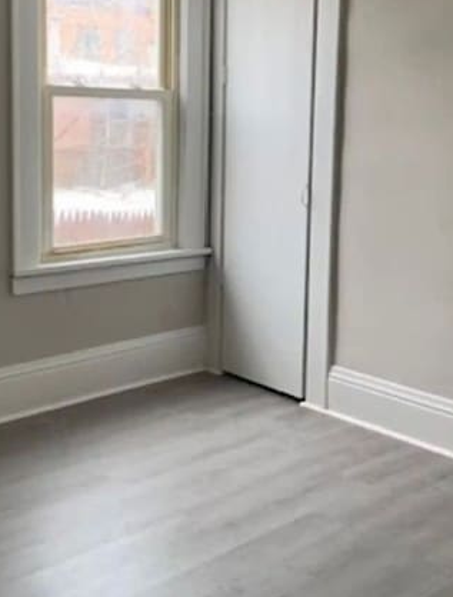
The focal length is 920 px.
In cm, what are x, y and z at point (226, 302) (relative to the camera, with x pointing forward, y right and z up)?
(473, 0, -1)

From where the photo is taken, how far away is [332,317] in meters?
4.18

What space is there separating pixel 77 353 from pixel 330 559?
70.5 inches

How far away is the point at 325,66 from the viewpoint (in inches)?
158

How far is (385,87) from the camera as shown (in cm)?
380

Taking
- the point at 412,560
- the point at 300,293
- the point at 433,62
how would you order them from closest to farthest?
the point at 412,560 < the point at 433,62 < the point at 300,293

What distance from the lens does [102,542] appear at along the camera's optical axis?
3.07m

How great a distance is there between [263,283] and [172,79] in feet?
3.65

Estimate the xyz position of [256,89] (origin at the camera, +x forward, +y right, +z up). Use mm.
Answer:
(4360, 144, 1014)

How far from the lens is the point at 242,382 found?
4674 mm

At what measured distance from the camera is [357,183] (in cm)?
399

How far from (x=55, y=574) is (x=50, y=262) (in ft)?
5.38

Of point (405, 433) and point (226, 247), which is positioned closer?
point (405, 433)

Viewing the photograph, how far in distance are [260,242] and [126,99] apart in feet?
3.10

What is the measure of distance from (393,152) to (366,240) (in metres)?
0.42

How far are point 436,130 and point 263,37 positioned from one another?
1.08m

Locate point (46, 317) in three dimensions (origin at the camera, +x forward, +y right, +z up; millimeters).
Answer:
(4181, -801, -79)

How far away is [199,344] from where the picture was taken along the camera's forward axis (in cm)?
484

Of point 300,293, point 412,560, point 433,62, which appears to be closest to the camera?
point 412,560

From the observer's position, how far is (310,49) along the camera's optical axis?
4.05 m

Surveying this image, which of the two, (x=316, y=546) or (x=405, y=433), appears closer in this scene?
(x=316, y=546)

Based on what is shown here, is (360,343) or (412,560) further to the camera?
(360,343)

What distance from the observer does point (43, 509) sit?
3.30m
